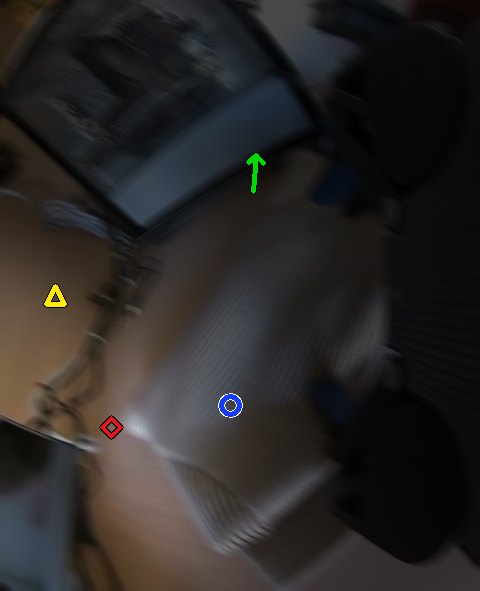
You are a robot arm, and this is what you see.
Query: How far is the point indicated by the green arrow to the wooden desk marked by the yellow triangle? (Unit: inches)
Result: about 14 inches
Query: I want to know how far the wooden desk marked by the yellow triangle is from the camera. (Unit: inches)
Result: about 14 inches
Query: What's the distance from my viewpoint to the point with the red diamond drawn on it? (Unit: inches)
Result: about 10 inches
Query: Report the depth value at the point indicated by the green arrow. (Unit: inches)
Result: about 14 inches
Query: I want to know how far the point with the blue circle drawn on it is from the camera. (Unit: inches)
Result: about 6 inches
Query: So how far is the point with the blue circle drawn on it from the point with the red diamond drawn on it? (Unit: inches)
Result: about 8 inches
